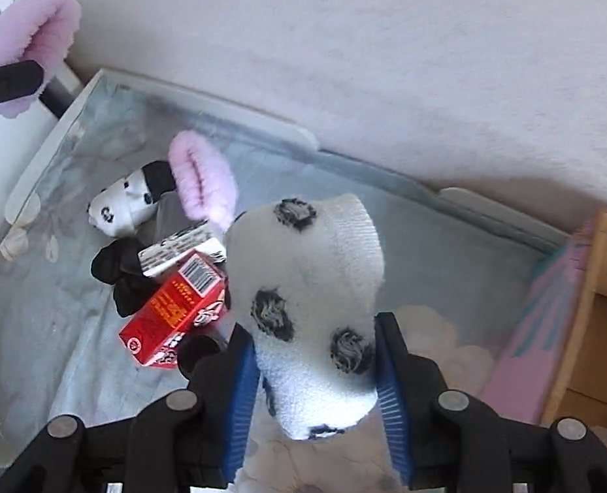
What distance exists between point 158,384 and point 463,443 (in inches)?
10.79

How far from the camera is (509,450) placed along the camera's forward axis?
6.7 centimetres

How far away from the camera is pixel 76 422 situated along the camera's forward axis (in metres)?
0.069

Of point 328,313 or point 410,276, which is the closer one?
point 328,313

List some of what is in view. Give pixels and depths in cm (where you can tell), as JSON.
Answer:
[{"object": "red box", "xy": [176, 311], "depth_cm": 26.2}, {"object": "white patterned box", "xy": [180, 249]}, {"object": "black sock", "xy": [117, 275]}, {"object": "flowered cloth", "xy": [65, 298], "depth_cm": 31.2}, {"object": "spotted sock", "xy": [124, 204]}, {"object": "textured wall", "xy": [411, 4]}]

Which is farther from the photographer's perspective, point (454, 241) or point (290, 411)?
point (454, 241)

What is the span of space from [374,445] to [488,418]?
8.69 inches

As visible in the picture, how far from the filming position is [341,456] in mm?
263

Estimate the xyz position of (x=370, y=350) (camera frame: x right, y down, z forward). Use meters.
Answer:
(0.019, 0.030, 0.113)

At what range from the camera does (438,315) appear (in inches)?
11.32

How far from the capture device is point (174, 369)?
11.41 inches

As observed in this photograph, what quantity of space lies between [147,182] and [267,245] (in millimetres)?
218

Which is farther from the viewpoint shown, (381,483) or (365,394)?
(381,483)

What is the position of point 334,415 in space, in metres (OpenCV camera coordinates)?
(0.009, 0.050, 0.111)

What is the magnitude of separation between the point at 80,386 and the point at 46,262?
0.394ft

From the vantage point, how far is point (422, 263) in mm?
302

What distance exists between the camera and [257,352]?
11.1 cm

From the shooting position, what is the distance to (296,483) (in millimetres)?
259
